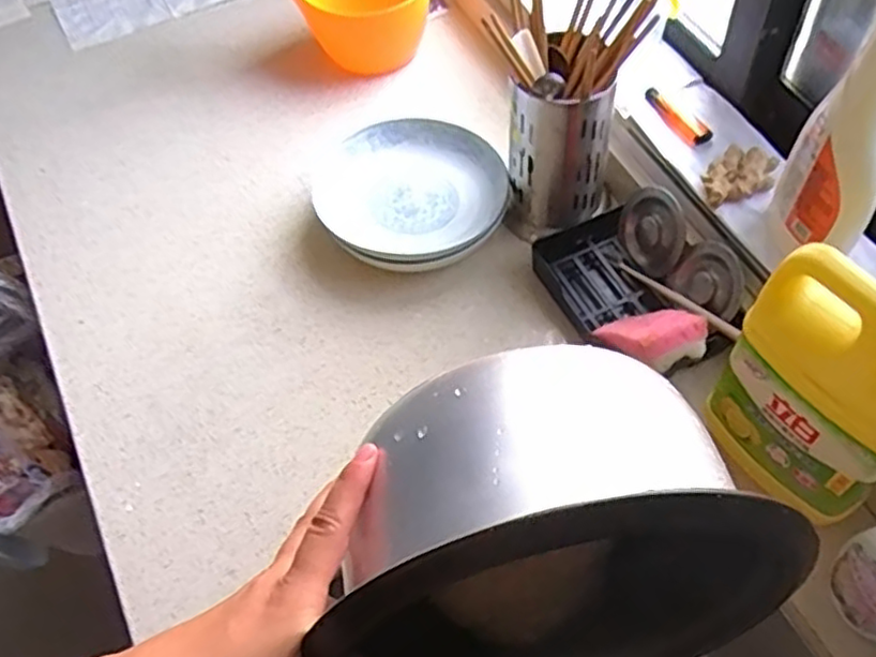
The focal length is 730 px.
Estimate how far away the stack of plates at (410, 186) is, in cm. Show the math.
Endpoints: (311, 195), (510, 195)
Physical span ≈ 20.4 cm
Apparent span = 510 - 311 = 199 px
Depth = focal length * physical span / apparent span = 730 * 20.4 / 199 = 74.8 cm
